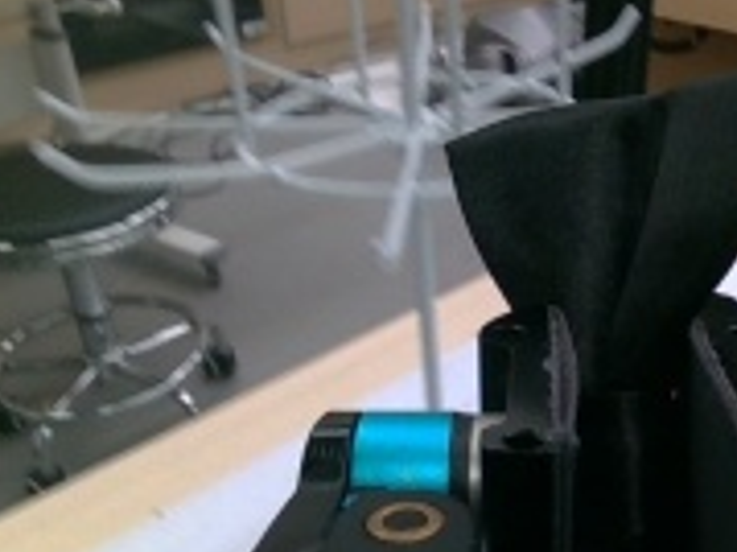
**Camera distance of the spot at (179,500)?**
I'd estimate 45.1cm.

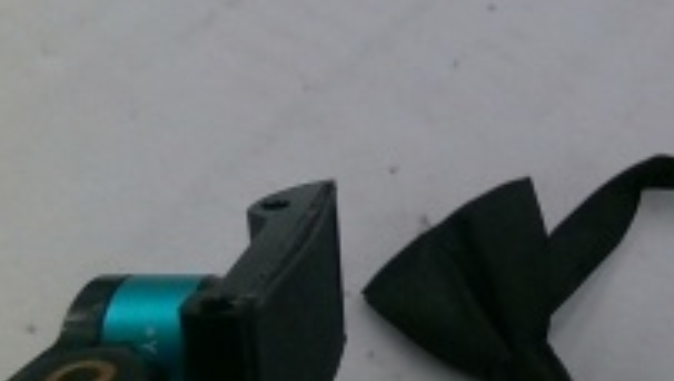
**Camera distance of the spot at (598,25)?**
I'd estimate 22.0cm.

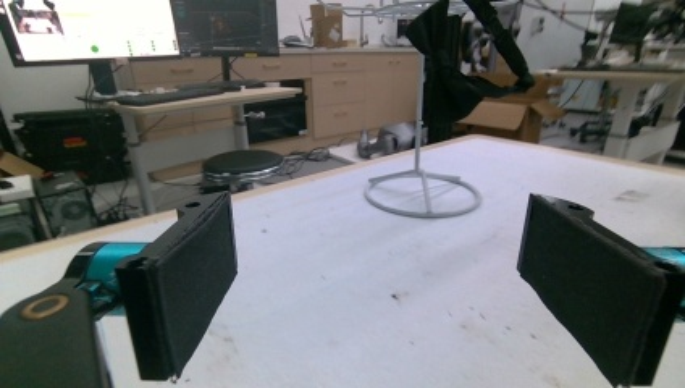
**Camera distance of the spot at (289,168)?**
I'd estimate 270.7cm.

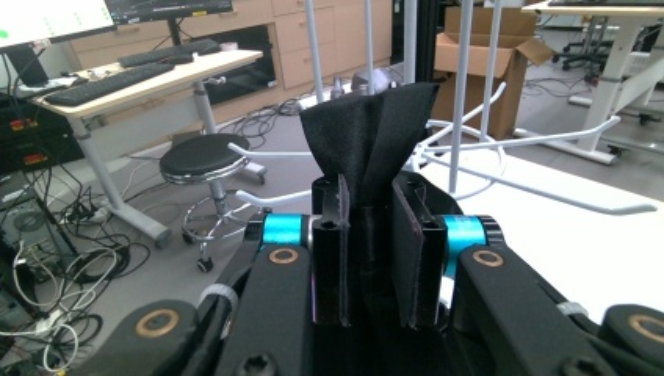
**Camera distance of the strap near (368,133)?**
I'd estimate 9.5cm.

